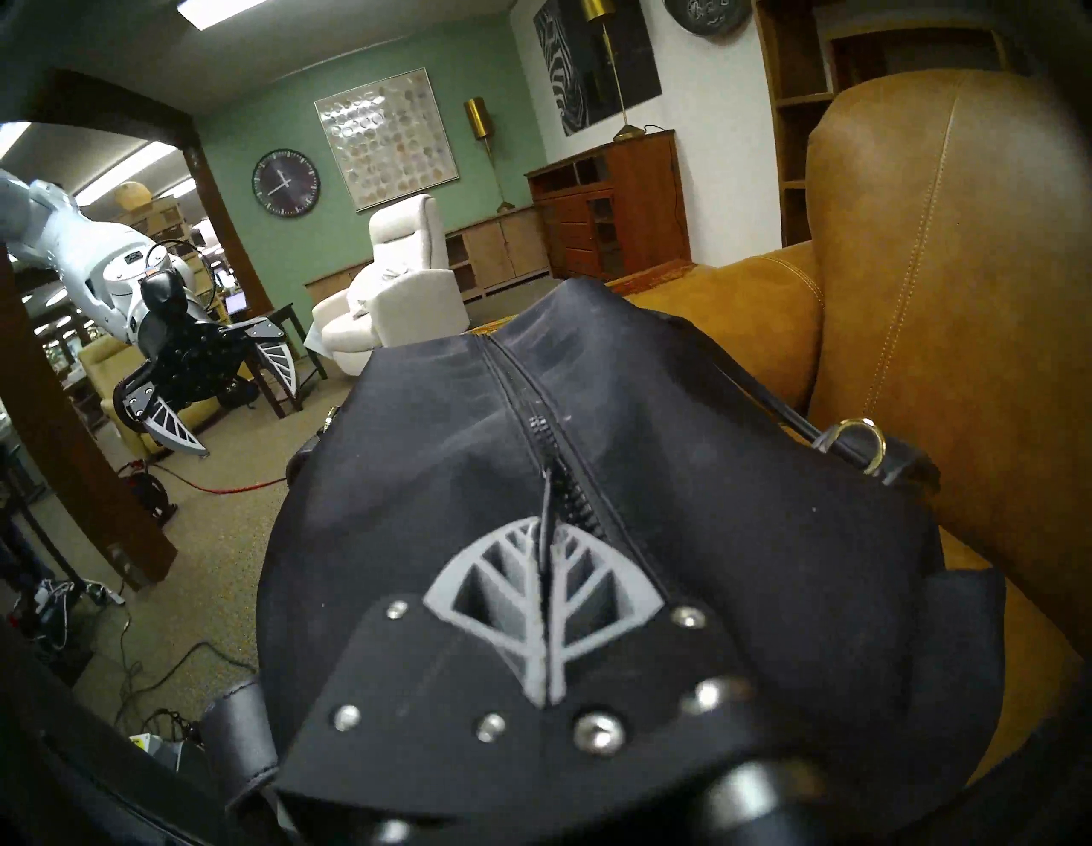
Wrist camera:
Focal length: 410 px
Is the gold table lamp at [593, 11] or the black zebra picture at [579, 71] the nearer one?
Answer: gold table lamp
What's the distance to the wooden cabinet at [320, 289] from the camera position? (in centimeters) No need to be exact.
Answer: 347
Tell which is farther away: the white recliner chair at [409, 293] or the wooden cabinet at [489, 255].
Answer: wooden cabinet
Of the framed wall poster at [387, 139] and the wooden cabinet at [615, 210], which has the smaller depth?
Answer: wooden cabinet
